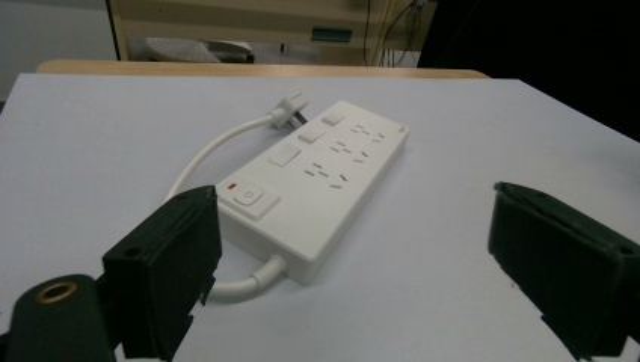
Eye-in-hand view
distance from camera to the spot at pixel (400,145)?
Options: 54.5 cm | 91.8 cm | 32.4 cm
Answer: 32.4 cm
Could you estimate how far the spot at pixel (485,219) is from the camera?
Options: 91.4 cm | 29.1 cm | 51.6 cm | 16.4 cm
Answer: 29.1 cm
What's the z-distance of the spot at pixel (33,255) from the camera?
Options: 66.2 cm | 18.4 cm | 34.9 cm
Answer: 18.4 cm
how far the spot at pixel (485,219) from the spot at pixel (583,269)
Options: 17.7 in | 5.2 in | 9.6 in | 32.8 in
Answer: 9.6 in
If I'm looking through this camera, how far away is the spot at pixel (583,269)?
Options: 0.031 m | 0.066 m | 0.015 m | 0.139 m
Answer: 0.066 m
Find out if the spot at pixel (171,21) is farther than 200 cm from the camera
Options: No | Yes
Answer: No
